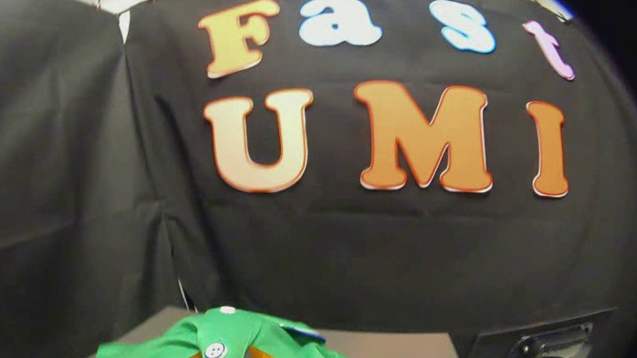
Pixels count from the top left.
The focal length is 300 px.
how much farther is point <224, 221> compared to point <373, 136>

Approximately 0.130 m.

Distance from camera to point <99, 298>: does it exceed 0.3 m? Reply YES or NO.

YES.

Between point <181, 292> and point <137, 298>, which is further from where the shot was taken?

Point <181, 292> is deeper.

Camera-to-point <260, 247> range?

Maybe 0.960 m.

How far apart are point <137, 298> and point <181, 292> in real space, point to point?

The distance is about 0.236 m.

